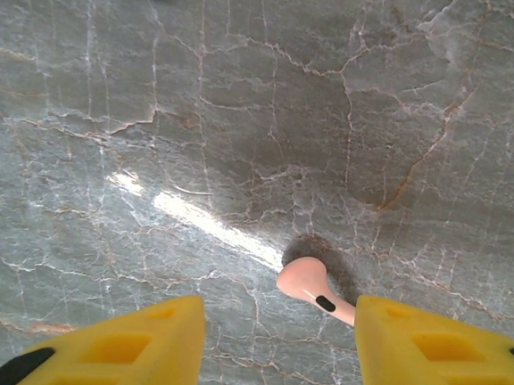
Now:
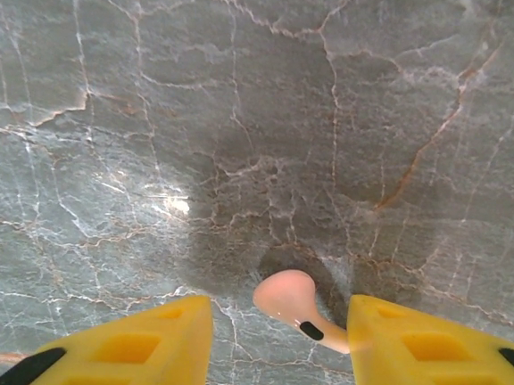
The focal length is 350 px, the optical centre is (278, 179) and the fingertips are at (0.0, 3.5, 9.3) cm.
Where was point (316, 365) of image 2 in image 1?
[324, 342]
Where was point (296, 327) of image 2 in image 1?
[311, 303]
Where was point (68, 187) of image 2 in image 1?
[130, 184]
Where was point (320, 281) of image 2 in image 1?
[331, 269]
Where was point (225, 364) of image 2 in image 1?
[246, 340]
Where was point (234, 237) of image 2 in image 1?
[263, 229]
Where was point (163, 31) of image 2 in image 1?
[221, 66]
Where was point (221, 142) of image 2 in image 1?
[259, 152]
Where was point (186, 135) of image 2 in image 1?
[231, 145]
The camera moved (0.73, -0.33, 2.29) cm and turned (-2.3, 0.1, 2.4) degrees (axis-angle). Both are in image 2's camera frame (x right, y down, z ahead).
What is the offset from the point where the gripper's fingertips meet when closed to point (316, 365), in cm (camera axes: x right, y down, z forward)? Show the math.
Same point in image 1: (324, 342)
Lens distortion: small
Corrected for the turn = (324, 342) rotated by (2.3, -0.1, -2.4) degrees = (329, 323)
Shift in y = 323 - 365 = -42 px
Pixels from centre = 323 - 179 = 144 px
Depth = (focal length * move down - pixels from centre * move ahead) / shift = (350 * (-0.33) - 144 * 2.29) / (-42) = (-115.5 - 329.76) / (-42) = -445.26 / (-42) = 10.6 cm
Right of the camera = (x - centre x) * depth / focal length = (316 - 278) * 10.6 / 350 = 1.2 cm
Down from the camera = (y - centre y) * depth / focal length = (365 - 179) * 10.6 / 350 = 5.6 cm
From the fingertips = (right, down, depth) - fingertips = (1.2, 5.6, 10.6) - (0.0, 3.5, 9.3) = (1.2, 2.1, 1.3) cm
Would closing now pinch that exact spot? no
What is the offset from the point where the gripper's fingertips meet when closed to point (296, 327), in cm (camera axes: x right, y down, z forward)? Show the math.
Same point in image 1: (311, 303)
Lens distortion: small
Corrected for the turn = (311, 303) rotated by (2.3, -0.1, -2.4) degrees = (315, 286)
Shift in y = 286 - 327 = -41 px
Pixels from centre = 286 - 179 = 107 px
Depth = (focal length * move down - pixels from centre * move ahead) / shift = (350 * (-0.33) - 107 * 2.29) / (-41) = (-115.5 - 245.03) / (-41) = -360.53 / (-41) = 8.8 cm
Right of the camera = (x - centre x) * depth / focal length = (296 - 278) * 8.8 / 350 = 0.5 cm
Down from the camera = (y - centre y) * depth / focal length = (327 - 179) * 8.8 / 350 = 3.7 cm
From the fingertips = (right, down, depth) - fingertips = (0.5, 3.7, 8.8) - (0.0, 3.5, 9.3) = (0.5, 0.2, -0.5) cm
Would closing now pinch that exact spot? yes
